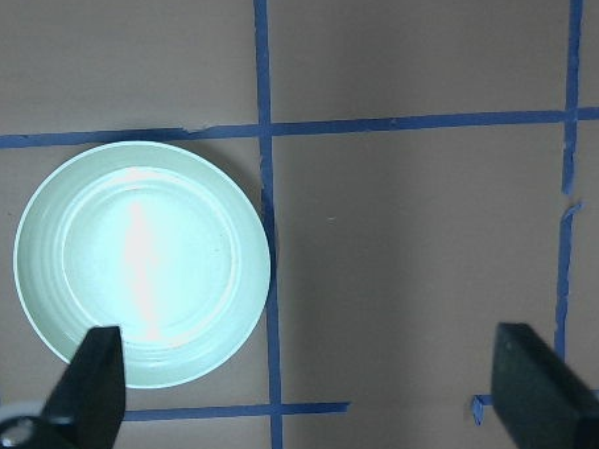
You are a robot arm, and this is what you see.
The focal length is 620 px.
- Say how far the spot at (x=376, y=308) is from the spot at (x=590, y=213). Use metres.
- Approx. 0.188 metres
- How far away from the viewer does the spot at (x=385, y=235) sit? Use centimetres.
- Approx. 50.4 centimetres
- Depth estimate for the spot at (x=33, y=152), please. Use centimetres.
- Approx. 47.1 centimetres
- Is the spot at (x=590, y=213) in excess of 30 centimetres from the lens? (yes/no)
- Yes
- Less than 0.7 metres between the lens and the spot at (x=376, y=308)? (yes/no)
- Yes
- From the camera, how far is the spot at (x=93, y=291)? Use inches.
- Approx. 19.4 inches
